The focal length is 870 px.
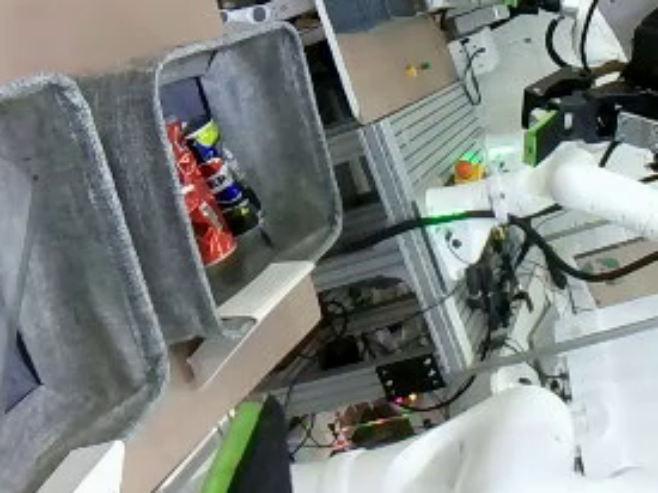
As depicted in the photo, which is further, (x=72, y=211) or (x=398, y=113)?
(x=398, y=113)

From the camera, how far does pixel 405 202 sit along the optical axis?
75.50 inches

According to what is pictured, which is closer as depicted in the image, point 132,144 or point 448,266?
point 132,144

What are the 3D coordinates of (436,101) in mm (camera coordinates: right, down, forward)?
(293, -399, 2356)

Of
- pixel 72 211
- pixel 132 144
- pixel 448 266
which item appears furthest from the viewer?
pixel 448 266

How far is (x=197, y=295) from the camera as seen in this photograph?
2.099 ft

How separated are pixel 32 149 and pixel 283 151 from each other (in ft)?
1.232

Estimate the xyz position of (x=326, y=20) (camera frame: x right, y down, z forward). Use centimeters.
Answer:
(-1.2, -47.2, 177.8)

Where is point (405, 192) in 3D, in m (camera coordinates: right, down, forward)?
(0.168, -0.119, 1.914)

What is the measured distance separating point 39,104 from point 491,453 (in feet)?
1.662

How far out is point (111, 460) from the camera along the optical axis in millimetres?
506

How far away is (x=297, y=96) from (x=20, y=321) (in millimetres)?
398

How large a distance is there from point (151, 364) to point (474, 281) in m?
1.637

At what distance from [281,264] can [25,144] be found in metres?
0.314

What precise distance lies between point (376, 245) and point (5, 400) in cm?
142.4

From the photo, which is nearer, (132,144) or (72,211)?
(72,211)

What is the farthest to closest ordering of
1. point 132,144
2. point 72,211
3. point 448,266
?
1. point 448,266
2. point 132,144
3. point 72,211

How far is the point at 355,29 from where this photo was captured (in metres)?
1.791

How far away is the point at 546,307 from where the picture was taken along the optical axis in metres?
2.622

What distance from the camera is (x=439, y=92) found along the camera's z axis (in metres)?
2.411

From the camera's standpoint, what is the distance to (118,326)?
0.571 metres

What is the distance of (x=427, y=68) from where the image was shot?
7.775ft

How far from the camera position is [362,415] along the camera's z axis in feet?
7.197
